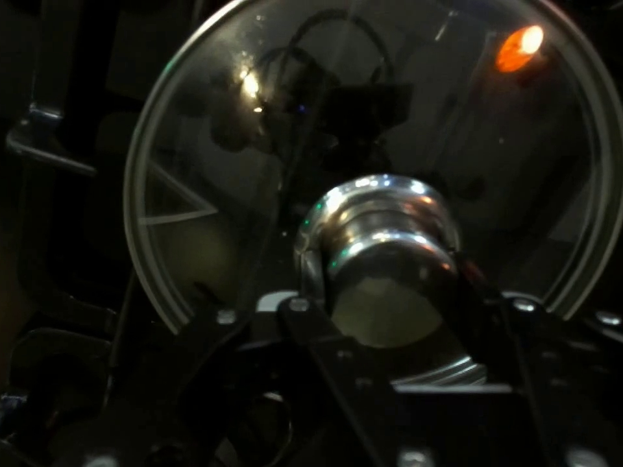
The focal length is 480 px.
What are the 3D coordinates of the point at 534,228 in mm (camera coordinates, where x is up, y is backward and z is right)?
(2, -200, 92)

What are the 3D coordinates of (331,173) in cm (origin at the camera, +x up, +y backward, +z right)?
(2.4, -19.2, 0.8)

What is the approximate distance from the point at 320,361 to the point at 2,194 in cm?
24.6

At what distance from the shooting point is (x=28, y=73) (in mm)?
232

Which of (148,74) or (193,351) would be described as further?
(148,74)

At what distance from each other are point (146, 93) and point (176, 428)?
194mm

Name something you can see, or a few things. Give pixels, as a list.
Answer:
- glass lid (356, 137)

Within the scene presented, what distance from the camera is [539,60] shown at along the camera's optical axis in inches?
6.61

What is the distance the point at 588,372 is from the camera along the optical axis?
112 millimetres

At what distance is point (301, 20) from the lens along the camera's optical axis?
16.3 cm

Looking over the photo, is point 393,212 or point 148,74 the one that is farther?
point 148,74

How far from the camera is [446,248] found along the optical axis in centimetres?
15.7

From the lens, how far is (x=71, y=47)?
202 mm

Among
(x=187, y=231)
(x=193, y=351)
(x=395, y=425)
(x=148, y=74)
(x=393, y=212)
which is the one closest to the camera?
(x=395, y=425)

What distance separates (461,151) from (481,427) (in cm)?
12.5

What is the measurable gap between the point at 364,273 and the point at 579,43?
105 millimetres

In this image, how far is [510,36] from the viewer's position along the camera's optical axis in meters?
0.165

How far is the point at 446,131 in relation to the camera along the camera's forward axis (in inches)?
7.32
